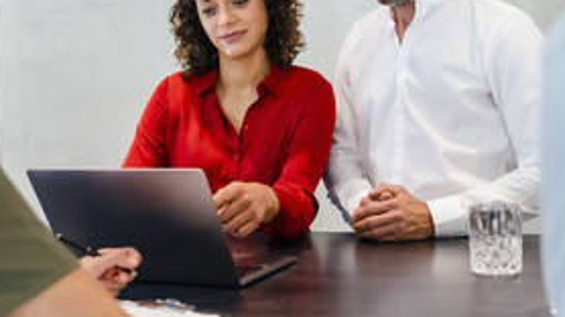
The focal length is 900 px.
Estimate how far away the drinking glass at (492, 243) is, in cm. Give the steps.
Edge pixels: (495, 201), (495, 277)
Real size: about 13.4 cm
Size in pixels = 277 - 201 = 76 px
Distance from the camera = focal length * real size / size in pixels = 900 * 13.4 / 76 = 158.7 cm
